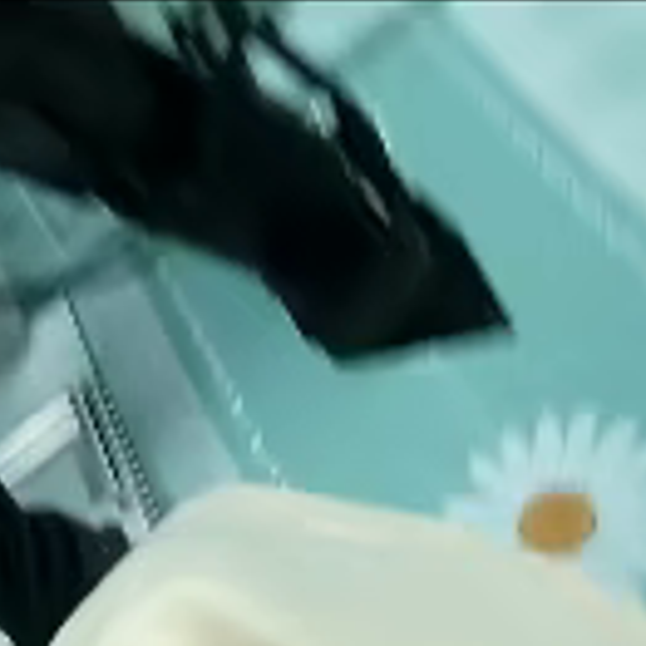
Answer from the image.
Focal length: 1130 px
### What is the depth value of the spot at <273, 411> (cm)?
65

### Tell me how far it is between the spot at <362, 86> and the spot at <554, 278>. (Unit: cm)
21

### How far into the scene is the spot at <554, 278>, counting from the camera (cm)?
59

